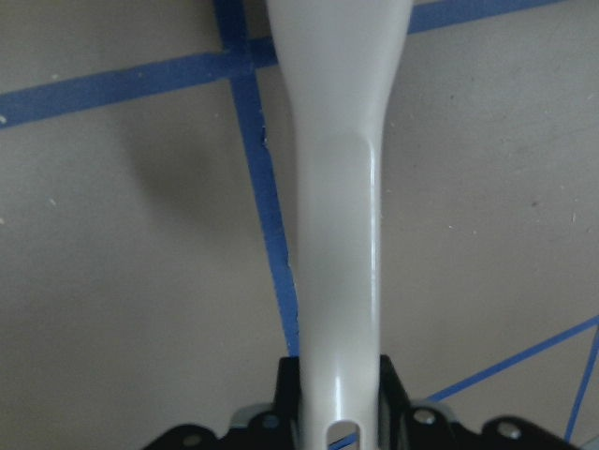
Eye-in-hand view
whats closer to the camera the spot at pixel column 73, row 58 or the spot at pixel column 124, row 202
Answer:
spot at pixel column 73, row 58
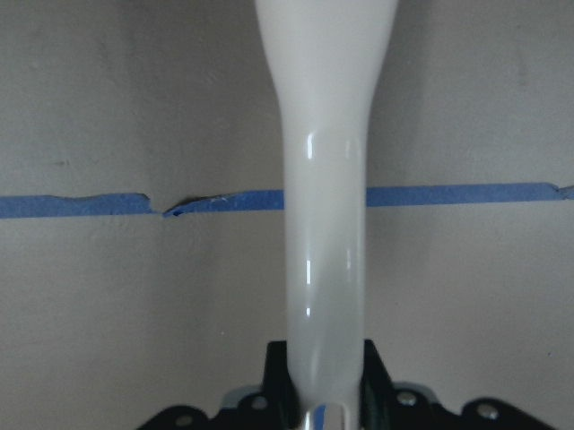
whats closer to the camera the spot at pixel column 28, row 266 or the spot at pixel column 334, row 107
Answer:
spot at pixel column 334, row 107
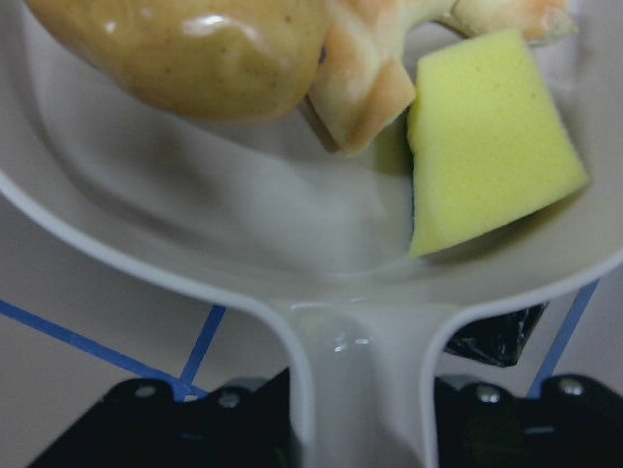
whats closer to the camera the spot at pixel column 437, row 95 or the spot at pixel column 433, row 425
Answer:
spot at pixel column 433, row 425
